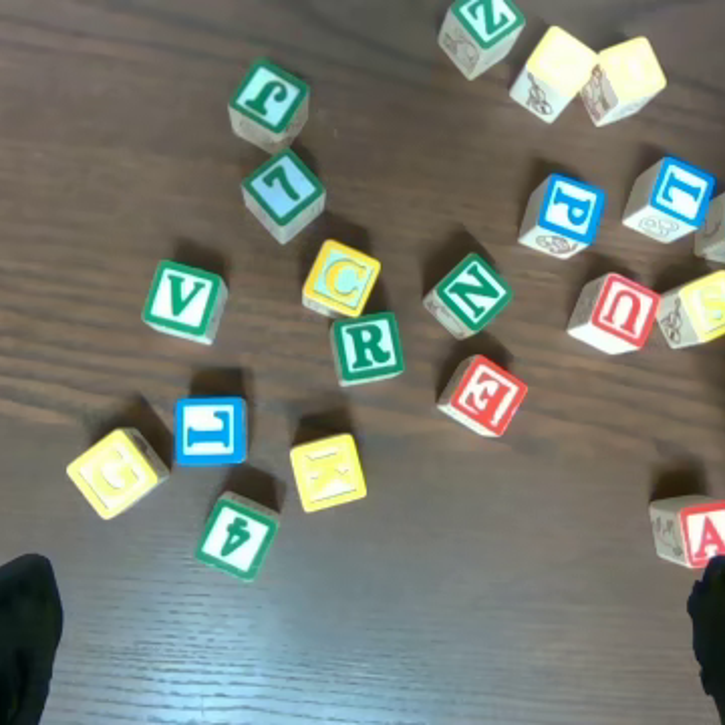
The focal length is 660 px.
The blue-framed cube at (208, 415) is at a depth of thirty centimetres.
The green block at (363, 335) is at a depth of thirty-one centimetres.
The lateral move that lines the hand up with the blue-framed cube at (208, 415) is seven centimetres left.
